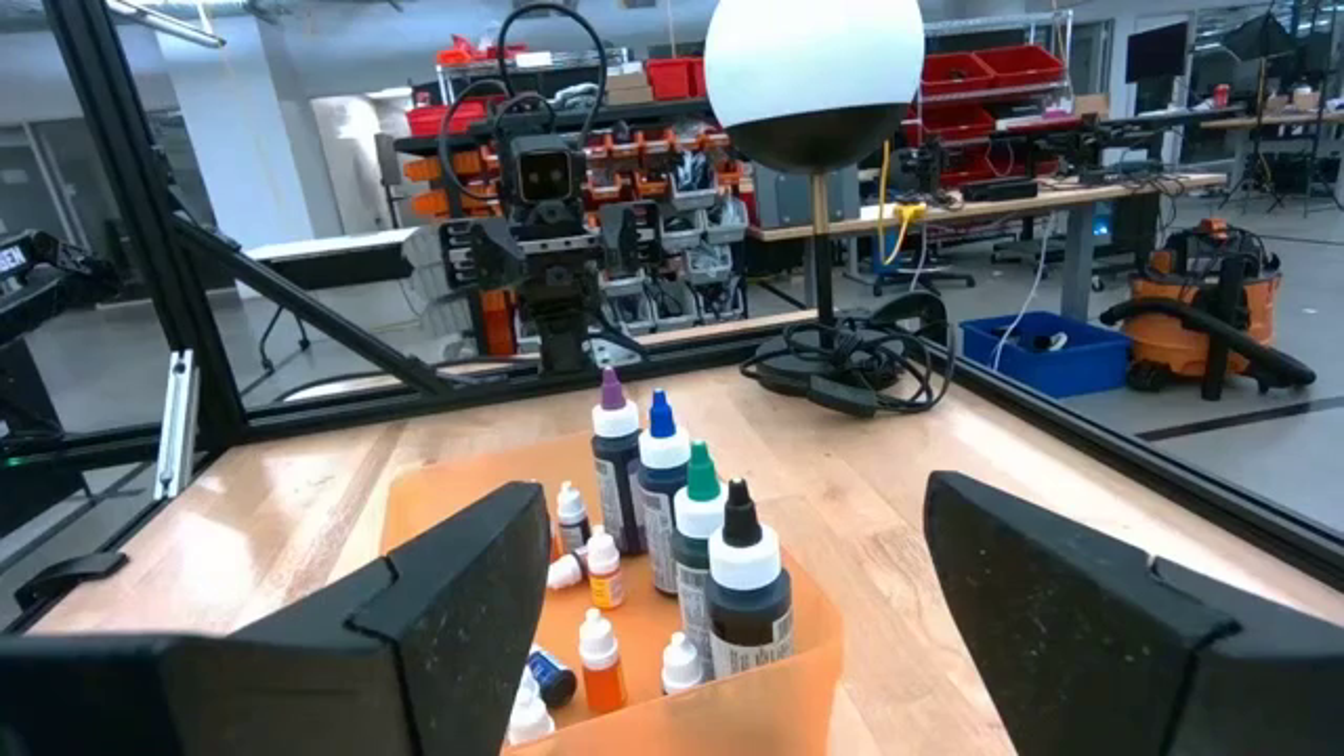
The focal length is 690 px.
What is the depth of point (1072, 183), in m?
2.575
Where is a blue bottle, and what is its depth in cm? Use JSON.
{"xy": [664, 442], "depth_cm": 35.9}
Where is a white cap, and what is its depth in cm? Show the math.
Pixel: (599, 652)
Edges: (599, 612), (599, 668)
Size in pixels = 668 - 612 = 56 px
True size: about 2.4 cm
Distance from the camera = focal length * true size / size in pixels = 690 * 2.4 / 56 = 29.6 cm
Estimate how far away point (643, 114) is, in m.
2.165
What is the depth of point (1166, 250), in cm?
254.9
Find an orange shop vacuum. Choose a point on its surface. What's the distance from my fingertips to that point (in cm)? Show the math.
Where the fingertips would meet: pixel (740, 497), depth: about 10.9 cm
Orange shop vacuum: pixel (1198, 313), depth: about 232.3 cm
Ahead = object depth - fingertip depth = 232.3 - 10.9 = 221.4 cm
Right of the fingertips: about 178.9 cm
Down from the fingertips: about -24.8 cm
Distance = sqrt(ahead^2 + right^2 + down^2) = sqrt(221.4^2 + 178.9^2 + (-24.8)^2) = 285.7 cm
